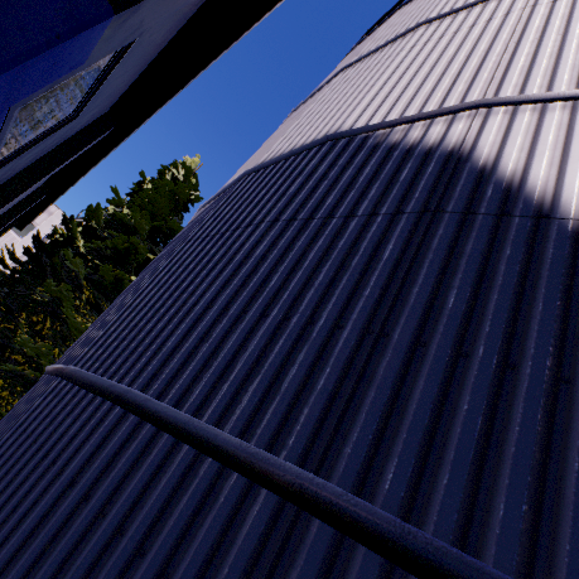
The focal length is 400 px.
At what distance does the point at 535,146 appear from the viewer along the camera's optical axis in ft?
8.55

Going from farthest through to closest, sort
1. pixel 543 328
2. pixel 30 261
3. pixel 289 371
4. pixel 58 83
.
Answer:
pixel 30 261
pixel 58 83
pixel 289 371
pixel 543 328

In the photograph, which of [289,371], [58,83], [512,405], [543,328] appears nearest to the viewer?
[512,405]

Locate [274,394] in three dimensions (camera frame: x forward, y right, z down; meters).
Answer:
(2.10, -0.08, 0.52)

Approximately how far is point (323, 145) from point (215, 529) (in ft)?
11.4

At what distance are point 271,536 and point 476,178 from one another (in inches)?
90.7

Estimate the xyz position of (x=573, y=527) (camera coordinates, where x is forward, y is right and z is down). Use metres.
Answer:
(1.36, 0.88, 0.73)

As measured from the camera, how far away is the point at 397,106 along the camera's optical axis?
3.92 meters

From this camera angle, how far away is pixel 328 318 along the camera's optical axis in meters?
2.29

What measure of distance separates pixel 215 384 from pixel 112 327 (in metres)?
1.97

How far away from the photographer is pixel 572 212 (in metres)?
2.16

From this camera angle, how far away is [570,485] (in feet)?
4.68

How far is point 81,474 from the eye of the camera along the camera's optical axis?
7.69 feet

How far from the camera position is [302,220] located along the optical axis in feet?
10.5

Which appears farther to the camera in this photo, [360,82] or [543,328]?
[360,82]

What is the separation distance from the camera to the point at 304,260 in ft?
9.17

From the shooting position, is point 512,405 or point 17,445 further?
point 17,445

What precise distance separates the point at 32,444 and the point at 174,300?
4.63 ft

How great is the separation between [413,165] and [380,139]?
73 cm

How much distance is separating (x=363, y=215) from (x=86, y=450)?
7.57ft

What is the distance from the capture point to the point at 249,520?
5.62 ft

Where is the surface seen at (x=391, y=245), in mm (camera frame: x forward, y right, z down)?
(2477, 624, -282)
